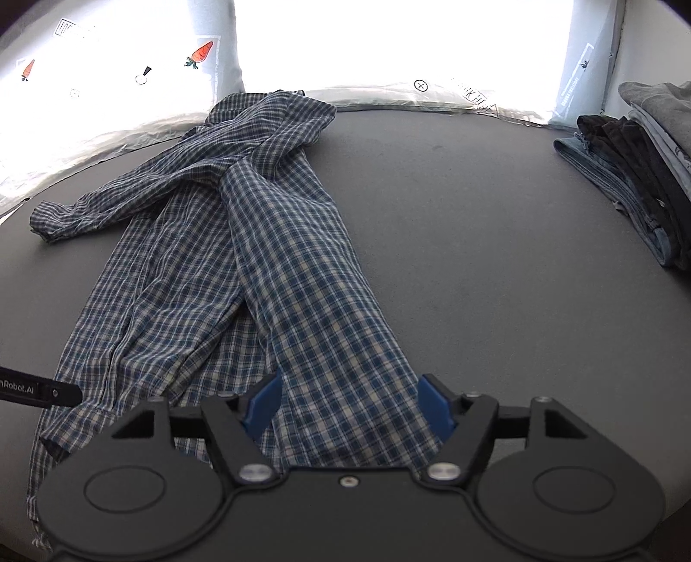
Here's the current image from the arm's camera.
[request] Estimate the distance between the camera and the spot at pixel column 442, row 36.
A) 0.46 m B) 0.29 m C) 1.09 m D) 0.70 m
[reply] A) 0.46 m
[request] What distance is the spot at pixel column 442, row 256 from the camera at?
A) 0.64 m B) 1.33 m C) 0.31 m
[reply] C) 0.31 m
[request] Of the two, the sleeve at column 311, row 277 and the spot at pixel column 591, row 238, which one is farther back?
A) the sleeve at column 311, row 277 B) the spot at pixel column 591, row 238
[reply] B) the spot at pixel column 591, row 238
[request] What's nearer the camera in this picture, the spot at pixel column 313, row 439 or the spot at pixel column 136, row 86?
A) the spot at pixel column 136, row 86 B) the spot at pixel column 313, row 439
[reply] B) the spot at pixel column 313, row 439
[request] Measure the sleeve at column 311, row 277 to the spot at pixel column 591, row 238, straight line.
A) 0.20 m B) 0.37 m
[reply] B) 0.37 m
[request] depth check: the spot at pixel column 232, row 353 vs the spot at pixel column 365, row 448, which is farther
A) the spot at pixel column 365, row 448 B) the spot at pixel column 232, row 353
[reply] B) the spot at pixel column 232, row 353
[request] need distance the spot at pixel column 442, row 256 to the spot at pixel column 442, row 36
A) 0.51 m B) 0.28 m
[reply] A) 0.51 m
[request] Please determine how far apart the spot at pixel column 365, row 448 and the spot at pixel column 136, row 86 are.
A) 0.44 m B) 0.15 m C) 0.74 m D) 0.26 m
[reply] C) 0.74 m
